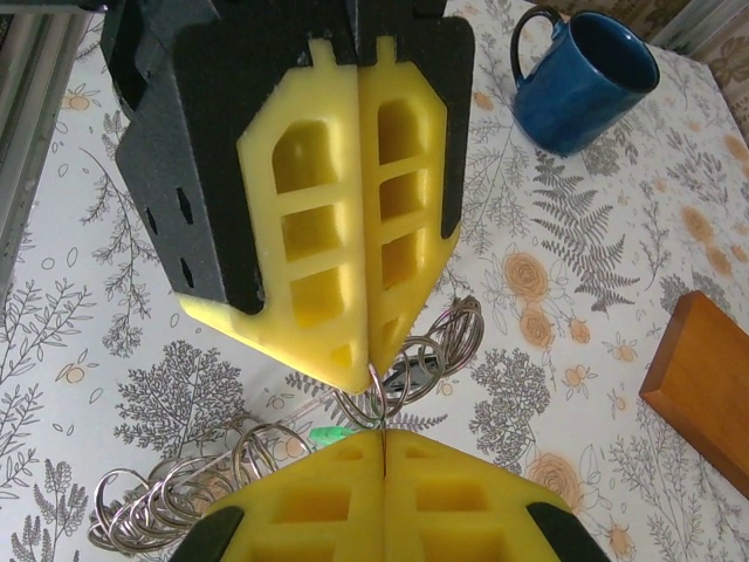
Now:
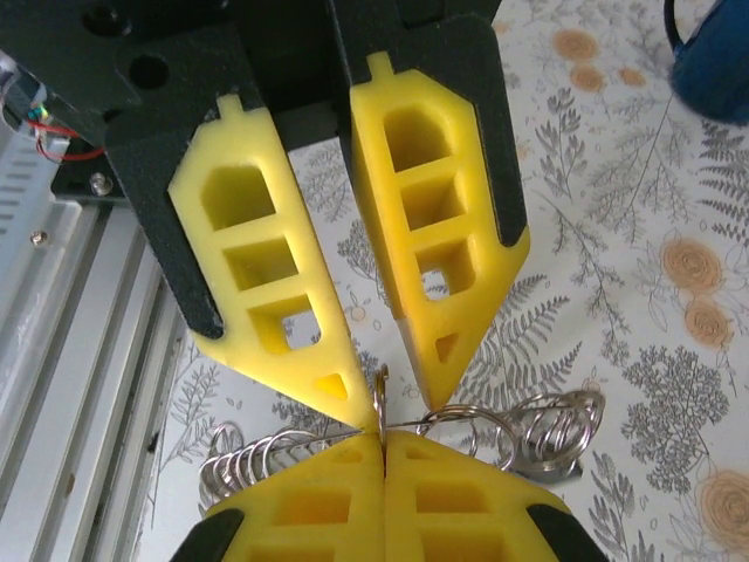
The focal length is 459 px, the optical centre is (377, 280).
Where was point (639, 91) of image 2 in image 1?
[488, 115]
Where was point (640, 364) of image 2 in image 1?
[485, 365]
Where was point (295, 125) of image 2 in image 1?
moved
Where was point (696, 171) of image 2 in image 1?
[531, 192]
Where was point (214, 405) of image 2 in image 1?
[35, 434]
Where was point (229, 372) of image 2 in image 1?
[57, 393]
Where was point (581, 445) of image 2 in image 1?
hidden
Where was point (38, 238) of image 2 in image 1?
out of view
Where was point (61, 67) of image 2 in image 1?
moved
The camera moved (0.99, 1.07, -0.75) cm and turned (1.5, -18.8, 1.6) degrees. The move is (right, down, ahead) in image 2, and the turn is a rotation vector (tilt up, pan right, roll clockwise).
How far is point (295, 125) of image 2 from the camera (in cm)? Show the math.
Match in image 1: it moved, so can't triangulate
Depth ≈ 11.2 cm
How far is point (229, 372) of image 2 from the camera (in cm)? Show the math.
Match in image 1: (57, 393)
Lens distortion: small
Without the rotation = (57, 393) rotated by (-1.5, 18.8, -1.6) degrees = (246, 394)
Disparity in y = 394 − 372 = 22 px
Pixels from centre = 394 − 280 = 114 px
Depth = (focal length × move down − pixels from centre × move ahead) ÷ disparity = (459 × 1.07 − 114 × (-0.75)) ÷ 22 = (491.13 − (-85.5)) ÷ 22 = 576.63 ÷ 22 = 26.2 cm
